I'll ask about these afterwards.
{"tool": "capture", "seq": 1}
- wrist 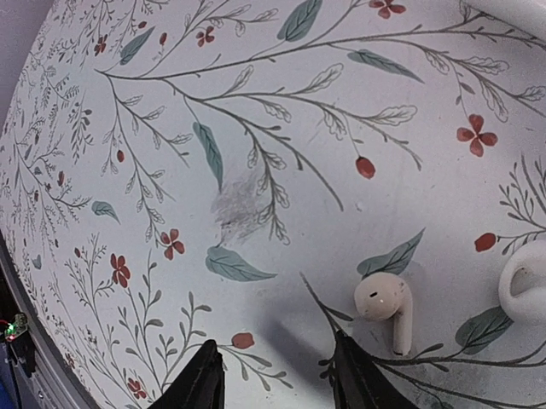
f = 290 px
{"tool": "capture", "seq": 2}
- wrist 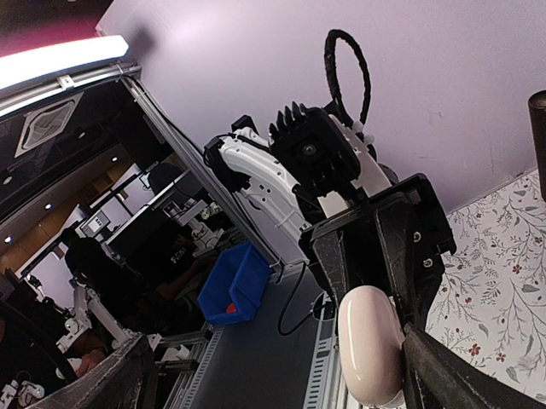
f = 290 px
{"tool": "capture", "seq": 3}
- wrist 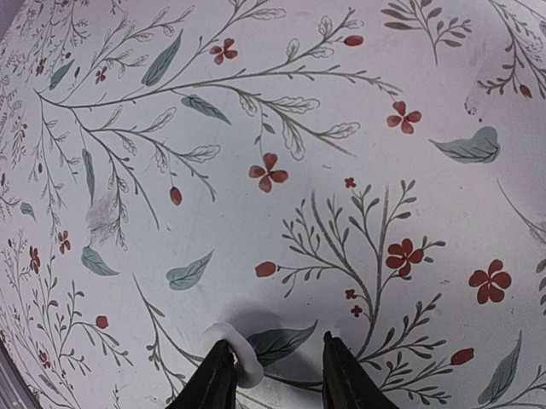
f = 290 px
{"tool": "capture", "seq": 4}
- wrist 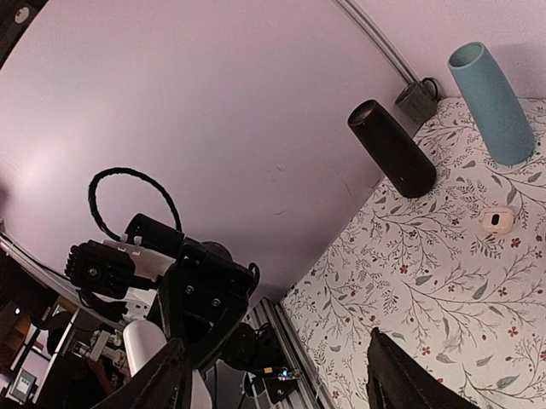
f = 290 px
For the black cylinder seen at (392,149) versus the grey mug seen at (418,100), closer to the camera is the black cylinder.
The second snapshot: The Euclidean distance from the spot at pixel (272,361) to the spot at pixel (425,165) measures 57 cm.
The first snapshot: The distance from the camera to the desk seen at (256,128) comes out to 11 cm.
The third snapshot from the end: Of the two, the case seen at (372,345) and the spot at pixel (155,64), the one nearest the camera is the case seen at (372,345).
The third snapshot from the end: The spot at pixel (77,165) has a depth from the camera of 404 cm.
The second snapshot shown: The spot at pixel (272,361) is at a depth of 58 cm.
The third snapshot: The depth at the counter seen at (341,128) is 10 cm.
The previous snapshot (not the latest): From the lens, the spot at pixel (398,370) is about 9 cm away.
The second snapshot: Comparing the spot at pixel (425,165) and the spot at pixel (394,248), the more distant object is the spot at pixel (425,165).
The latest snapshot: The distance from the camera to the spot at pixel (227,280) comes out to 22 cm.
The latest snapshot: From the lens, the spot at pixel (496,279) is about 32 cm away.
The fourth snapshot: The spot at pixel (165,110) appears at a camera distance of 59 cm.
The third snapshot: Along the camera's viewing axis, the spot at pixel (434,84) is 9 cm out.
